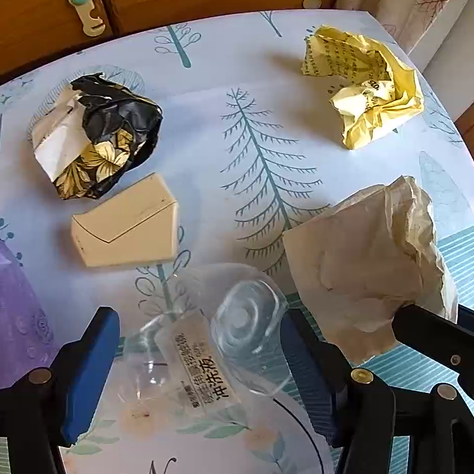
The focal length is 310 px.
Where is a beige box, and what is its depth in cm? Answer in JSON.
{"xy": [129, 225], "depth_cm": 16.3}
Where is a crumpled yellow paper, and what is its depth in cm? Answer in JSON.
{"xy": [367, 88], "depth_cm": 15.8}
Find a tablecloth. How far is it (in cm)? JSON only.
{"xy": [235, 58], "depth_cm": 22.1}
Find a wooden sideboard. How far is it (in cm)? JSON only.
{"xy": [63, 7], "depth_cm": 30.1}
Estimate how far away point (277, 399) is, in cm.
15.7
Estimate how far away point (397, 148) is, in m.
0.19
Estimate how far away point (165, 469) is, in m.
0.15
